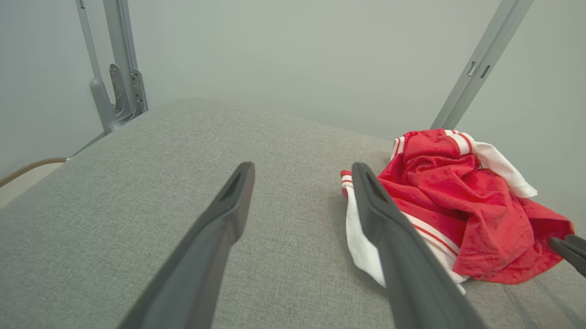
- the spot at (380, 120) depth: 27.3 inches
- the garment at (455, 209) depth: 9.6 inches
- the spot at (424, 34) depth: 21.5 inches
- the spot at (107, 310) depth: 6.7 inches
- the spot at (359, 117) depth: 27.4 inches
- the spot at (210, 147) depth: 12.8 inches
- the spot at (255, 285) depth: 7.9 inches
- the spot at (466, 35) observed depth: 21.0 inches
